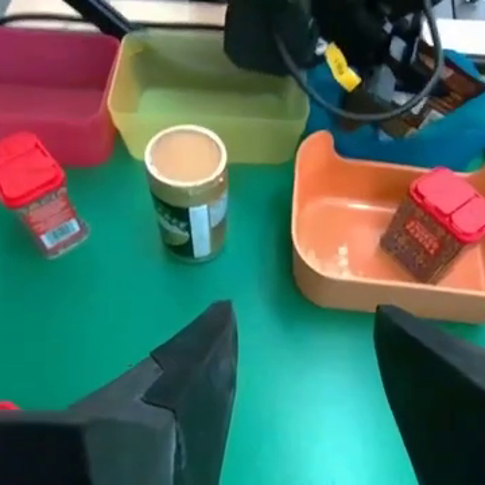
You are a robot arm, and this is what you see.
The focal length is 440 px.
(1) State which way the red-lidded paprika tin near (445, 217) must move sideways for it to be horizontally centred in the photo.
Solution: Left.
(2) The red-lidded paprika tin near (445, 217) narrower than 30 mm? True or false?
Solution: False.
